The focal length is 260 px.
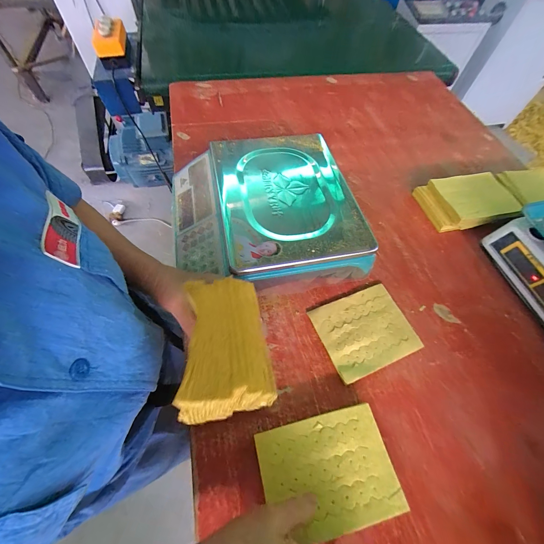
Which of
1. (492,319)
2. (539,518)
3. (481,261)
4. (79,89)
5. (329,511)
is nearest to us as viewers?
(329,511)

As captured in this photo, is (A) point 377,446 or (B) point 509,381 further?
(B) point 509,381

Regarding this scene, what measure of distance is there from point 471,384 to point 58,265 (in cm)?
55.2

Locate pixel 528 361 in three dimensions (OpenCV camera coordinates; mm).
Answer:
(428, 150, 434)

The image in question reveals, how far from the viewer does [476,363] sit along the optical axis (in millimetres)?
426

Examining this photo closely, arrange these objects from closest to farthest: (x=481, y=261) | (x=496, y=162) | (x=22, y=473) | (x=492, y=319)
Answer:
(x=22, y=473)
(x=492, y=319)
(x=481, y=261)
(x=496, y=162)

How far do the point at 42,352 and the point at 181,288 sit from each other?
0.470 ft

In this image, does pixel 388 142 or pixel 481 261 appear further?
pixel 388 142

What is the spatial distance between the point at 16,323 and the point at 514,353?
2.112ft

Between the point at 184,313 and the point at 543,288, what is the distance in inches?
23.02

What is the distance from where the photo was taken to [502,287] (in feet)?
1.640

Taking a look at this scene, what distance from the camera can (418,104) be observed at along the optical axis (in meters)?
0.813

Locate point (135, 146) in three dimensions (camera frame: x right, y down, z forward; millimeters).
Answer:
(-684, -628, 1299)

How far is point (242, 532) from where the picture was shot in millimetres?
244

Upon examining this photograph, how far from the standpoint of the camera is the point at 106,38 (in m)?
0.690

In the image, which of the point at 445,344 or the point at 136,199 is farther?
the point at 136,199

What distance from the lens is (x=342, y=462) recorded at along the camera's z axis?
32.4 cm

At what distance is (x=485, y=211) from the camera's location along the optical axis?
533 mm

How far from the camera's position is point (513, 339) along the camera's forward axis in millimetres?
452

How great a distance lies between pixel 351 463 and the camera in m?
0.325

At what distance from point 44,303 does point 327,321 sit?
1.190ft

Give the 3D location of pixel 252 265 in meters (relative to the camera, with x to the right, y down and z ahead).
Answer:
(-0.028, -0.010, 0.369)

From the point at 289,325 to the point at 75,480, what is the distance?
0.306 meters
